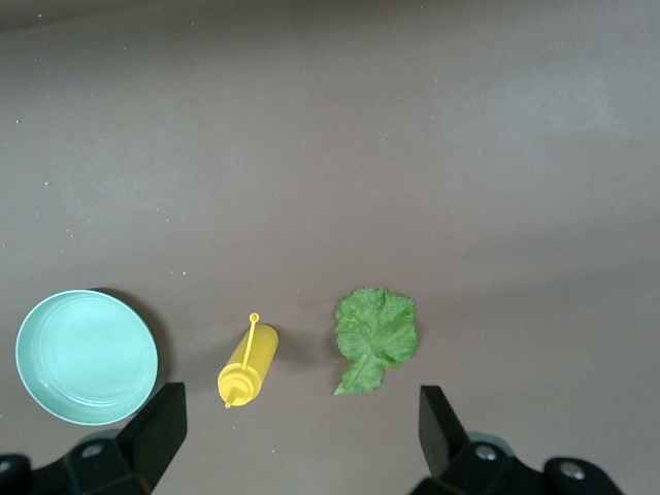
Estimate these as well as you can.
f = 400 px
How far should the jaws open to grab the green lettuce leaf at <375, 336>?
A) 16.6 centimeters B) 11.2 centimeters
B
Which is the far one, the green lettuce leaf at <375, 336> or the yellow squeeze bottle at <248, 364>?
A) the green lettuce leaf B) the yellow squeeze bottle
A
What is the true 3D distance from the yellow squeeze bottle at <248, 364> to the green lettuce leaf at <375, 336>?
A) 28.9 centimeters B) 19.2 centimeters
B
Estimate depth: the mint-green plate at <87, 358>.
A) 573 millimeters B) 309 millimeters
A
